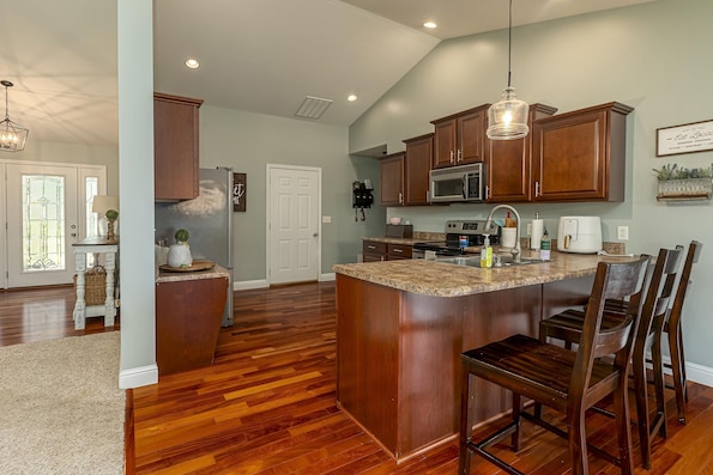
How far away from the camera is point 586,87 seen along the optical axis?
10.7 ft

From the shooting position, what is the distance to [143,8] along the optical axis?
246 cm

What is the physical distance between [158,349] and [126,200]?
1082mm

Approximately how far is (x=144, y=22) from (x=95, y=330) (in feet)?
9.80

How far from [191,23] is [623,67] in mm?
4023

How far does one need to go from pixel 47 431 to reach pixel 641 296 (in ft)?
9.60

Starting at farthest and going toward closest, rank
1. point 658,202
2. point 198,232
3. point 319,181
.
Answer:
1. point 319,181
2. point 198,232
3. point 658,202

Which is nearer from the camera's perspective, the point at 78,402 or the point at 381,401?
the point at 381,401

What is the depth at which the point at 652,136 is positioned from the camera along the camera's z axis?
9.42ft

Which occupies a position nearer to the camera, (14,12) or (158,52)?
(14,12)

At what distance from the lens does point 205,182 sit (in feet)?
12.6

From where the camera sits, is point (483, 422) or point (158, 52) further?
point (158, 52)

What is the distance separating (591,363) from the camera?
1.26 meters

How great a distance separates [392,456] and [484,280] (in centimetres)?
96

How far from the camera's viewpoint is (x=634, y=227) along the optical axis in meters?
2.99

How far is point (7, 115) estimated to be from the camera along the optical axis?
472 cm

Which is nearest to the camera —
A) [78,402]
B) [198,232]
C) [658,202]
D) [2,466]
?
[2,466]

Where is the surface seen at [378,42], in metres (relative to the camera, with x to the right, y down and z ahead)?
(0.26, -2.35, 4.54)

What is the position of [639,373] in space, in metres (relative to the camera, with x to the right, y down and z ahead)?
(1.32, 0.64, 1.75)

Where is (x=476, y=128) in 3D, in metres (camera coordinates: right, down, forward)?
(1.21, -1.10, 3.82)

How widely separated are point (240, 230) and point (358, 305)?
13.6 ft

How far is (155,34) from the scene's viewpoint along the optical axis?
392 cm

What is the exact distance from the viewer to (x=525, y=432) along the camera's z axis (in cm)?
202
